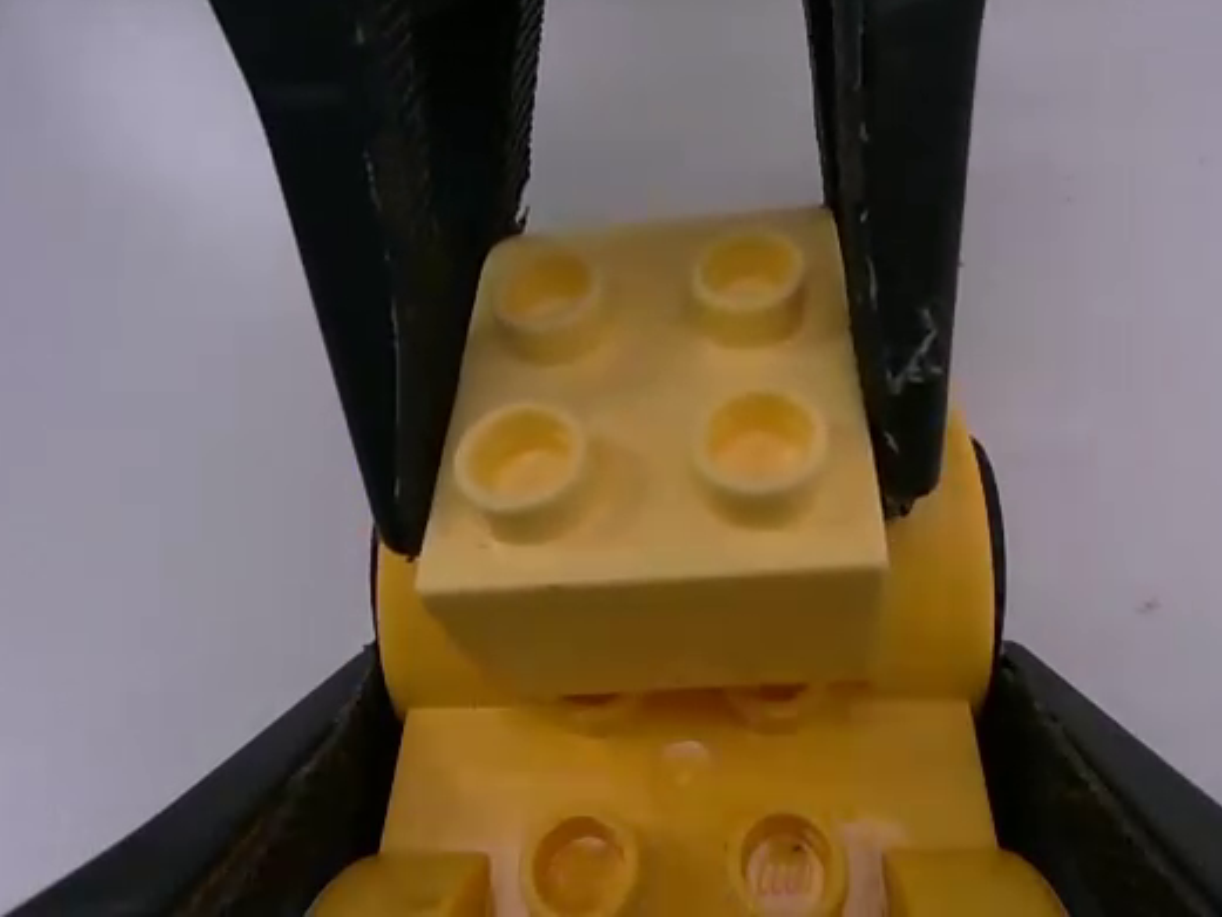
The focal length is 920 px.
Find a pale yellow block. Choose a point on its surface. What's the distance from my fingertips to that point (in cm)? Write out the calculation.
Where the fingertips would meet: pixel (694, 702), depth: about 9.5 cm
Pale yellow block: pixel (657, 460), depth: about 6.7 cm
Forward = object depth - fingertip depth = 6.7 - 9.5 = -2.8 cm
Right of the fingertips: about -0.3 cm
Down from the fingertips: about -2.8 cm
Straight-line distance = sqrt(forward^2 + right^2 + down^2) = sqrt((-2.8)^2 + (-0.3)^2 + (-2.8)^2) = 4.0 cm
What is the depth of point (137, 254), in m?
0.161
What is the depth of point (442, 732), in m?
0.083
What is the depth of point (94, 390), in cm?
14.1
